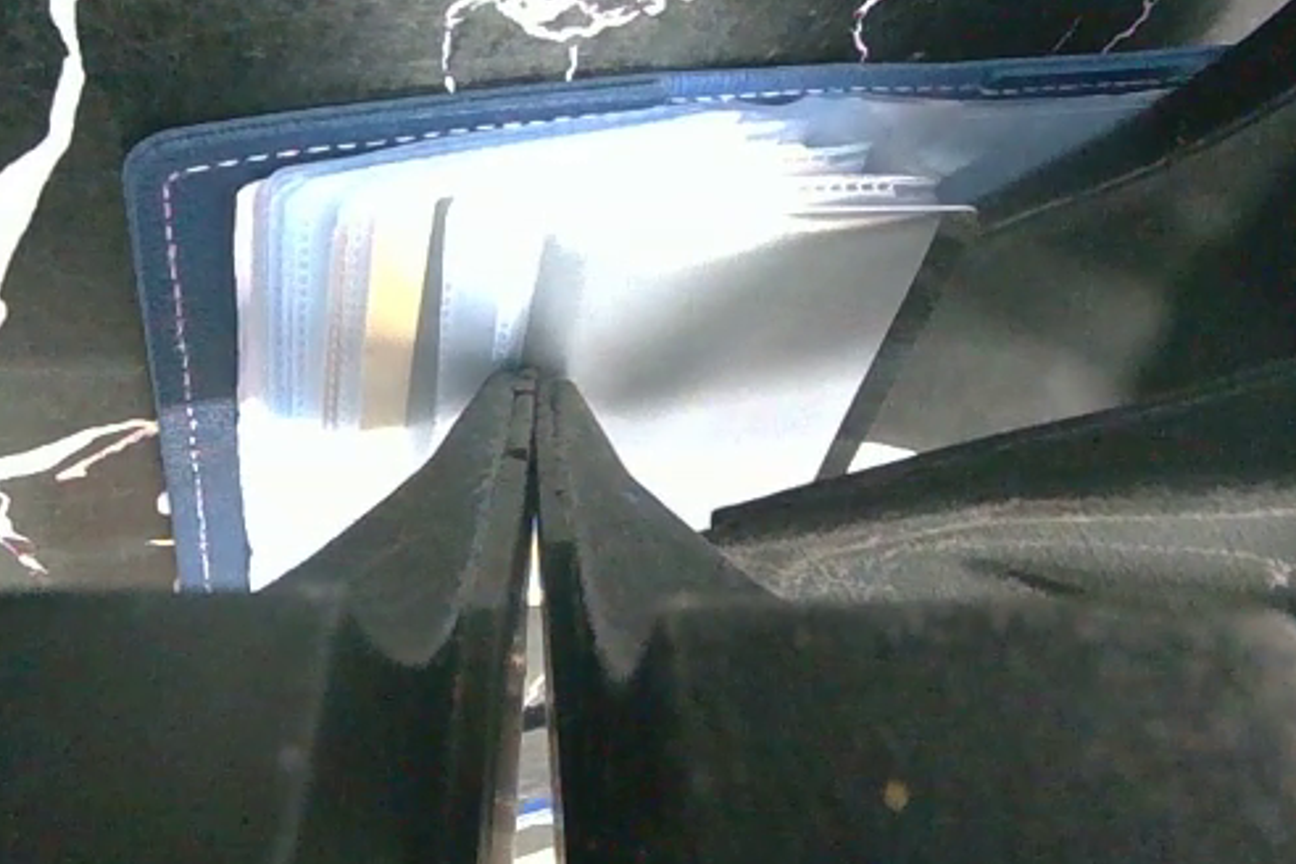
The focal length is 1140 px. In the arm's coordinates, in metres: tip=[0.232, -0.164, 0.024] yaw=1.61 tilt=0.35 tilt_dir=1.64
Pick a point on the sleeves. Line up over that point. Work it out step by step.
Sleeves: at (688, 251)
Spot straight below the gripper: (500, 331)
Gap right in the image ≈ 0.022 m
Gap up in the image ≈ 0.017 m
Image right, in the arm's axes = (cos(yaw), sin(yaw)) = (cos(1.61), sin(1.61)) = (-0.039, 0.999)
Image up, in the arm's axes = (-sin(yaw), cos(yaw)) = (-0.999, -0.039)
Move = gap right × image right + gap up × image up = 0.022 × (-0.039, 0.999) + 0.017 × (-0.999, -0.039) = (-0.018, 0.021) m
Goal = tip + move = (0.232, -0.164) + (-0.018, 0.021) = (0.214, -0.143) m
Distance to move = √((-0.018)² + 0.021²) = 0.028 m
Lined up before the move (within 0.02 m)? 0.028 ≥ 0.02, so no
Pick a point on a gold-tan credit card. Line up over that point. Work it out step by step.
Gold-tan credit card: at (383, 320)
Spot straight below the gripper: (500, 331)
Gap right in the image ≈ -0.016 m
Gap up in the image ≈ 0.016 m
Image right, in the arm's axes = (cos(yaw), sin(yaw)) = (cos(1.61), sin(1.61)) = (-0.039, 0.999)
Image up, in the arm's axes = (-sin(yaw), cos(yaw)) = (-0.999, -0.039)
Move = gap right × image right + gap up × image up = -0.016 × (-0.039, 0.999) + 0.016 × (-0.999, -0.039) = (-0.015, -0.017) m
Goal = tip + move = (0.232, -0.164) + (-0.015, -0.017) = (0.217, -0.181) m
Distance to move = √((-0.015)² + (-0.017)²) = 0.023 m
Lined up before the move (within 0.02 m)? 0.023 ≥ 0.02, so no
